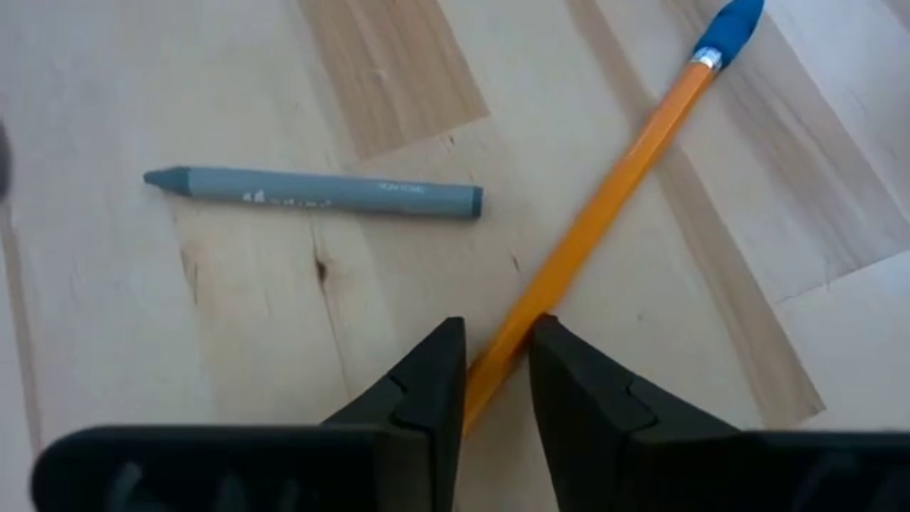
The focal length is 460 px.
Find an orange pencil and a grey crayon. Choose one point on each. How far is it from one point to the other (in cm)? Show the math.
Orange pencil: pixel (612, 185), depth ≈ 9.1 cm
Grey crayon: pixel (314, 192), depth ≈ 8.9 cm
Gap in the image plane ≈ 5.8 cm
Depth gap = 9.1 − 8.9 = 0.2 cm
Distance = √(gap in the image plane² + depth gap²) = √(5.8² + 0.2²) = 5.8 cm
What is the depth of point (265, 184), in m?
0.090
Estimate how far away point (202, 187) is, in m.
0.090
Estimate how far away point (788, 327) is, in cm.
9.0
